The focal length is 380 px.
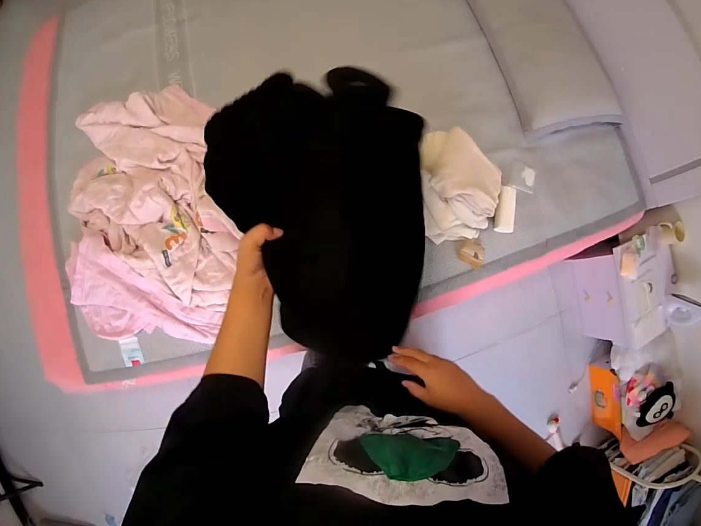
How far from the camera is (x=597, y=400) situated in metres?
1.453

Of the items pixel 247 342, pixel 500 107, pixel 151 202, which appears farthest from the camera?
pixel 500 107

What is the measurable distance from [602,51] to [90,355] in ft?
6.417

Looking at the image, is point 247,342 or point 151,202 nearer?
point 247,342

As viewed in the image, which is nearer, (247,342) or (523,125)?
(247,342)

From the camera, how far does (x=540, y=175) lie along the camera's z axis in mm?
1027

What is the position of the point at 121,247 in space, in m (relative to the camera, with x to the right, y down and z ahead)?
(-0.628, -0.024, 0.903)

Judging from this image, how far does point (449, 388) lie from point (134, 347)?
88.2cm

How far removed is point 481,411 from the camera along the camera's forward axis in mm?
469

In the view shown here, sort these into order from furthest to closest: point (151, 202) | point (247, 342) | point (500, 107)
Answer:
point (500, 107), point (151, 202), point (247, 342)

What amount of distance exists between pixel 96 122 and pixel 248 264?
898 millimetres

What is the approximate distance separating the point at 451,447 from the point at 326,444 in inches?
4.40

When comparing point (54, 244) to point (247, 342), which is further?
point (54, 244)

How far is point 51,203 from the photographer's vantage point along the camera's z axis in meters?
0.935

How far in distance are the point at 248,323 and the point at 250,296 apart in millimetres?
34

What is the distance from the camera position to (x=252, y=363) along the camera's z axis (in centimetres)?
44.5

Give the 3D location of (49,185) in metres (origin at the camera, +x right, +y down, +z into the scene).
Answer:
(-0.991, -0.219, 0.935)

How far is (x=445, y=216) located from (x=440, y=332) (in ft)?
2.431

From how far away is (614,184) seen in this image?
106.2 cm

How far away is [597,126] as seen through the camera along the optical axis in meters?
1.055

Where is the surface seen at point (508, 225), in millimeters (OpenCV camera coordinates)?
(442, -96, 991)

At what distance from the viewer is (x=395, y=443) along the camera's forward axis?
32.2cm

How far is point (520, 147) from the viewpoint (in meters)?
1.012
